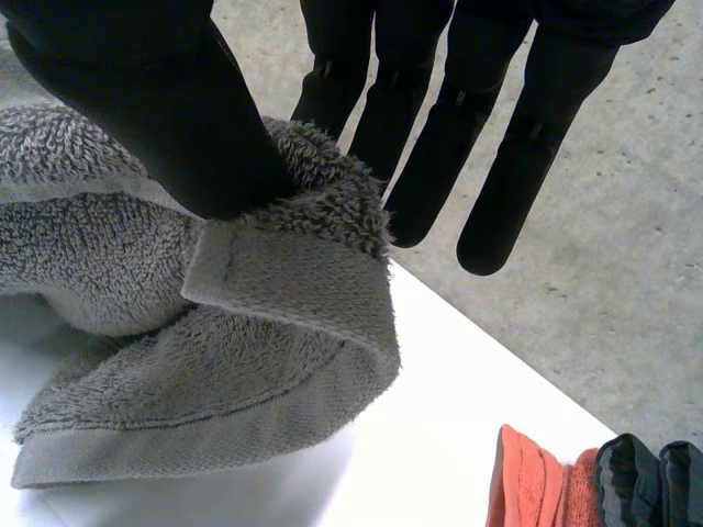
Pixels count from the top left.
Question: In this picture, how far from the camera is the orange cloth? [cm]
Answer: 32.7 centimeters.

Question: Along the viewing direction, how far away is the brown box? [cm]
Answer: Can't see any brown box.

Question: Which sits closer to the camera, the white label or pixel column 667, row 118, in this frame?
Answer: Not visible.

